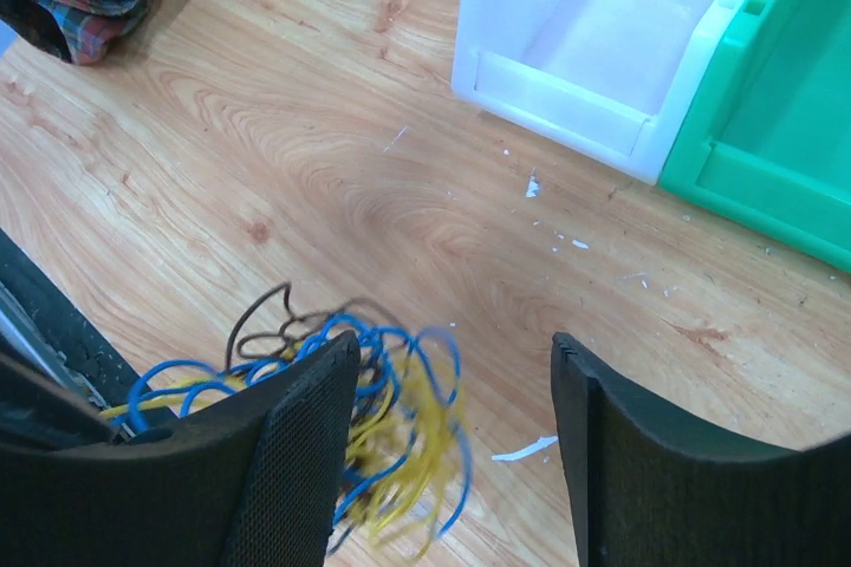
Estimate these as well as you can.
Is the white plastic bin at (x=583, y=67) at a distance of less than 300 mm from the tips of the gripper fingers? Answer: yep
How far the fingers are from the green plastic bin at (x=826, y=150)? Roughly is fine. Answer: 217 mm
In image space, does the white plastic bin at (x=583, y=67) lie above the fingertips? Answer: yep
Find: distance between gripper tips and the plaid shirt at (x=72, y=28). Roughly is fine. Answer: 405 mm
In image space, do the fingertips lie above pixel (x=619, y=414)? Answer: yep
